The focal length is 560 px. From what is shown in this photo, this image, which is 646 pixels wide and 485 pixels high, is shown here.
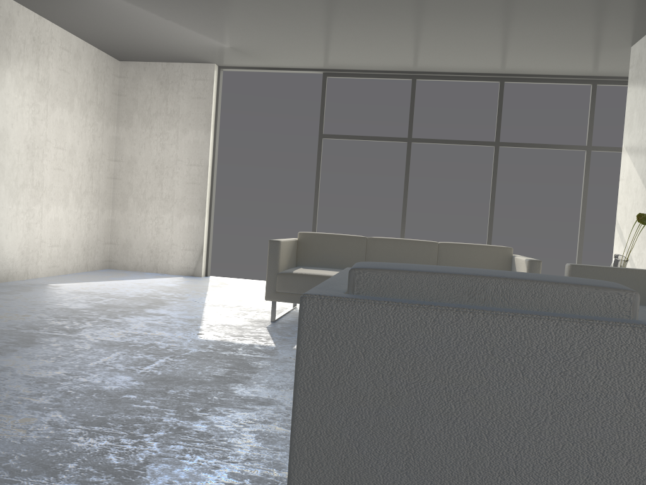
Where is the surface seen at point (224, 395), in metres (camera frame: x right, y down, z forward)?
(-0.40, 0.63, 2.31)

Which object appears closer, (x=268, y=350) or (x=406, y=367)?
(x=406, y=367)

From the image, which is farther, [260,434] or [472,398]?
[260,434]

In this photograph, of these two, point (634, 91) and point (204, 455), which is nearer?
point (204, 455)

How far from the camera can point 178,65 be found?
659cm

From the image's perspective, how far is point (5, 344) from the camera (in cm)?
288

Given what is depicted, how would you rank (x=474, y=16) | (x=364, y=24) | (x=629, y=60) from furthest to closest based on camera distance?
(x=629, y=60), (x=364, y=24), (x=474, y=16)

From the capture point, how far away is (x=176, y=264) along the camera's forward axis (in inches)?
262

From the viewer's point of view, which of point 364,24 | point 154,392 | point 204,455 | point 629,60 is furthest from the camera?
point 629,60

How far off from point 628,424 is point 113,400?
5.90ft

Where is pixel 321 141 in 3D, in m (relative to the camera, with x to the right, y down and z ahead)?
(-0.02, -1.18, 6.50)

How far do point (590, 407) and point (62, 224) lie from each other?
5.80 meters

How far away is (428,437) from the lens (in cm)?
109

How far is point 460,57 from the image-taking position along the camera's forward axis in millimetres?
5656

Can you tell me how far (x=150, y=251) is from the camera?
6.70m

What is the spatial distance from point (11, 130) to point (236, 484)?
4.61 m

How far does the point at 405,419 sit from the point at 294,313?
3415mm

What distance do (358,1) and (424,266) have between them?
12.3 feet

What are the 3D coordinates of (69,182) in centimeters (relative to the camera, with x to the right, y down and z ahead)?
(-268, -63, 591)

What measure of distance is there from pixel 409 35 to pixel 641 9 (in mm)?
1850

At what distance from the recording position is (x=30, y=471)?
60.7 inches

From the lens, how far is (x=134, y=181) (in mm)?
6707

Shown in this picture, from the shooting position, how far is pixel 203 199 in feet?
21.6
